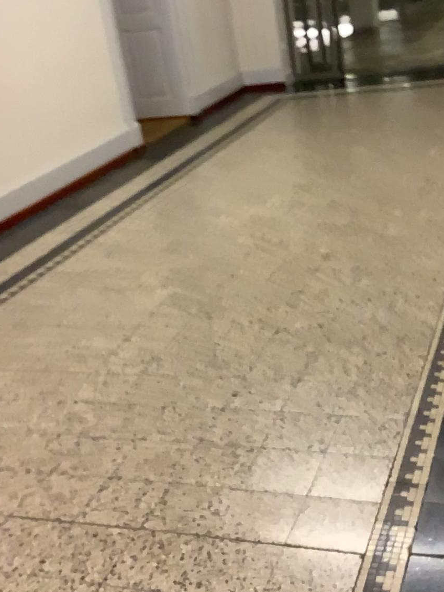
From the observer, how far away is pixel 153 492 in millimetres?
2368

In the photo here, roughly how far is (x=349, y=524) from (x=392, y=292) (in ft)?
4.73

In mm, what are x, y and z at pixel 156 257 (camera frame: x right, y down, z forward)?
(-323, -194, 4223)

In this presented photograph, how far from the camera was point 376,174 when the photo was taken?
16.1ft

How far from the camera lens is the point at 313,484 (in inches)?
90.1

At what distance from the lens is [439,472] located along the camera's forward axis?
2.27 m

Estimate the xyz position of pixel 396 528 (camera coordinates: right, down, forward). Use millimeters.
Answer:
(429, 570, 2074)

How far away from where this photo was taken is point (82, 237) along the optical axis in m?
4.76

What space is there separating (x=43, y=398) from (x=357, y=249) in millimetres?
1630

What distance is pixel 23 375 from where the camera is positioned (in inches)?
126

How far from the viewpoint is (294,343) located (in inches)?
122

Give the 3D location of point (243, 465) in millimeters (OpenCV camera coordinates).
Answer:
(62, 484, 2432)

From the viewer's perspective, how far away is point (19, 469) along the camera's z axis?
260cm

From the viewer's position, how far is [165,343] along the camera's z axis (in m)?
3.27
